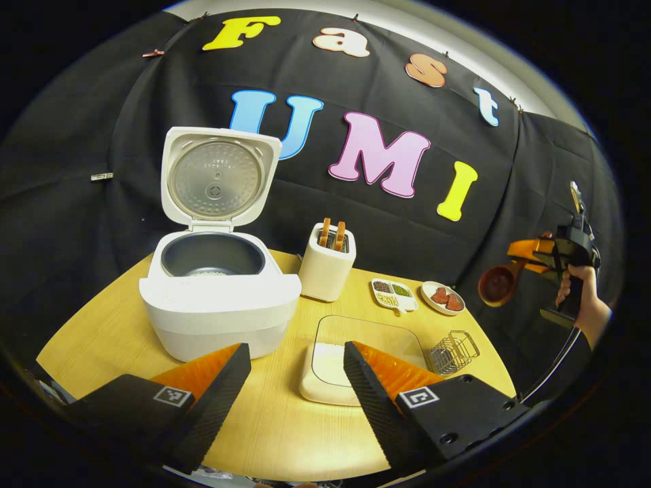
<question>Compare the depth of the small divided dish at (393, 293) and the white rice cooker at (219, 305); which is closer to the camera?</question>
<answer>white rice cooker</answer>
